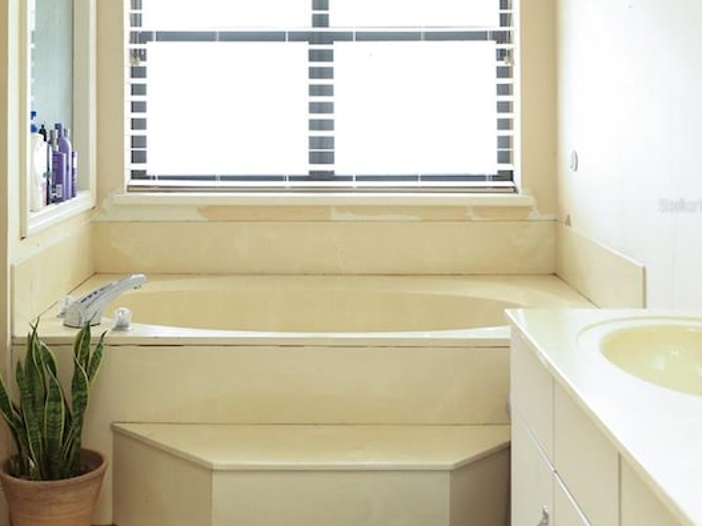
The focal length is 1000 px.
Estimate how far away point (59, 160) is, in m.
3.373
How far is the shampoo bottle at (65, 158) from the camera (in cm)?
342.2
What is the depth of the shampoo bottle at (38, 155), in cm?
314.8
